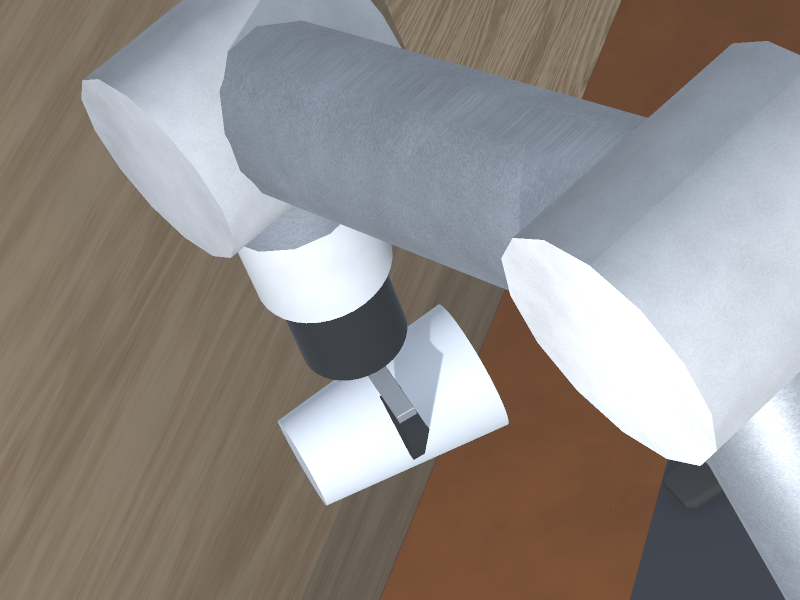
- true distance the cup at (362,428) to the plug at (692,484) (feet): 0.8
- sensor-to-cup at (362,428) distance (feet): 4.7
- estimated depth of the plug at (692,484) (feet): 5.1
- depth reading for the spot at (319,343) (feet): 4.5
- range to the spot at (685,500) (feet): 5.1
